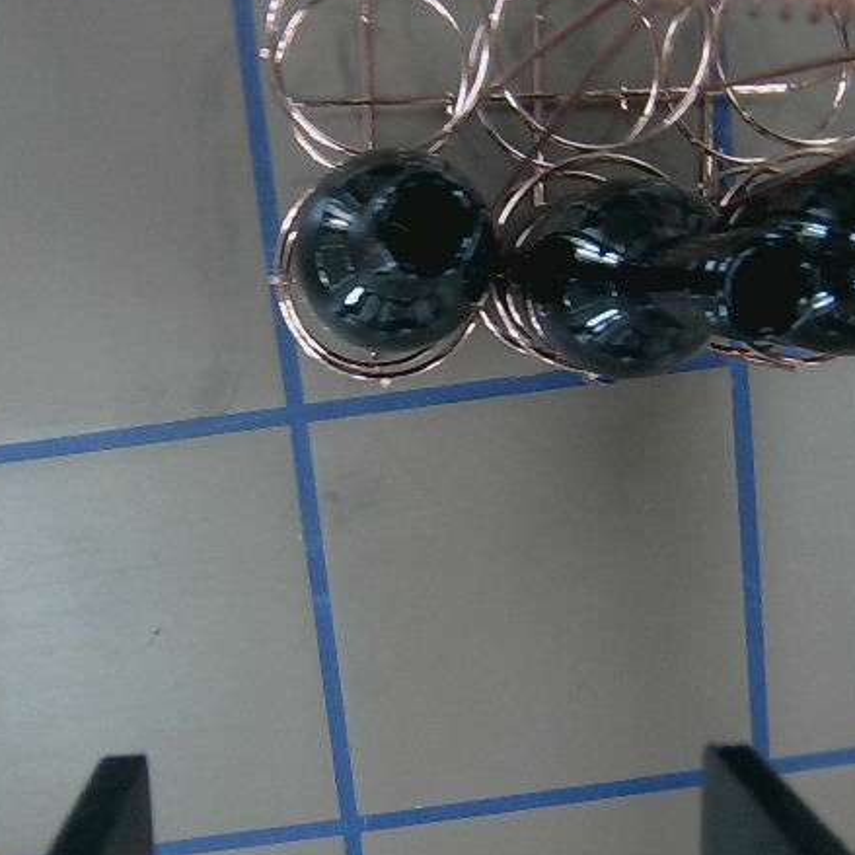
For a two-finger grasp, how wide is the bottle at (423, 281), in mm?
70 millimeters
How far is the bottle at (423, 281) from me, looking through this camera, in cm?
30.1 centimeters
